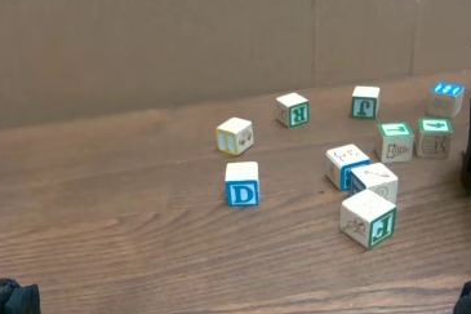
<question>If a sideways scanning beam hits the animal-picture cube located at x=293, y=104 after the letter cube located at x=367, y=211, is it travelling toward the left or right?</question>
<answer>left</answer>
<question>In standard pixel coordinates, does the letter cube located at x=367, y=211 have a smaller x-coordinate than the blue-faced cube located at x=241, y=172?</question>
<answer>no</answer>
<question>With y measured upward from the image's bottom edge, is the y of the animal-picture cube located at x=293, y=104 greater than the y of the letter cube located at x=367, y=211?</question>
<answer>yes</answer>
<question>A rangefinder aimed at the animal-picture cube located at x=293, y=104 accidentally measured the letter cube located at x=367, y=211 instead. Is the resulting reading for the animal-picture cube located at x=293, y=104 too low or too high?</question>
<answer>too low</answer>
